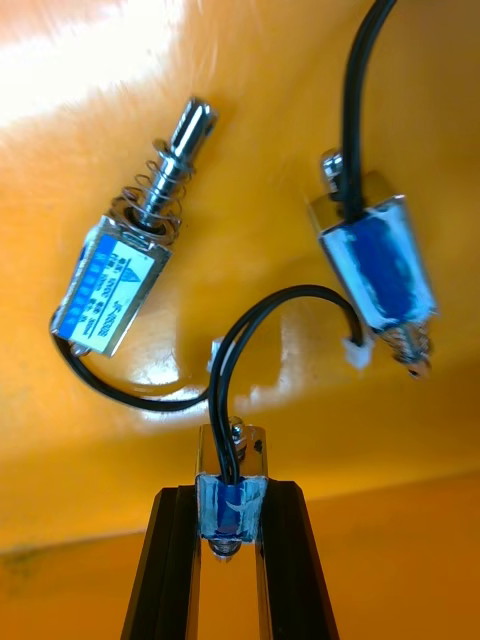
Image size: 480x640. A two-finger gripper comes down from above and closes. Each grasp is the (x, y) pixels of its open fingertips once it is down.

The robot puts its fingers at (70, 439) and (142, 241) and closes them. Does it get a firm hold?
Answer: No

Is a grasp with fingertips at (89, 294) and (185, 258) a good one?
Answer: No

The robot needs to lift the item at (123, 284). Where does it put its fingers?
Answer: [[51, 171], [221, 268]]

